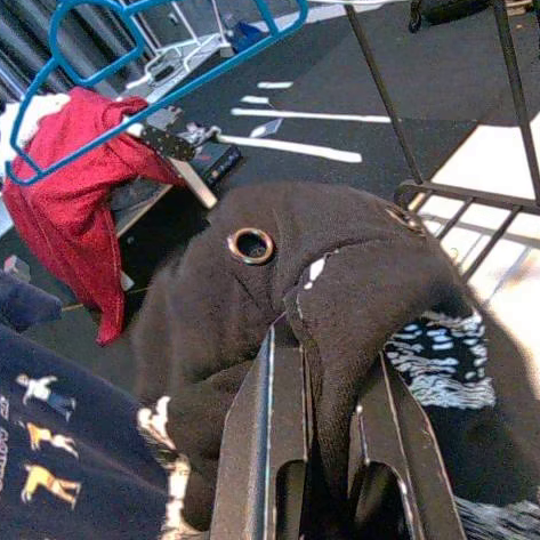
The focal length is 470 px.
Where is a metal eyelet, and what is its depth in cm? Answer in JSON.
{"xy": [250, 246], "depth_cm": 12.3}
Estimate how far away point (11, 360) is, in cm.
42.9
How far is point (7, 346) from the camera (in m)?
0.432
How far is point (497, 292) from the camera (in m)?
0.968
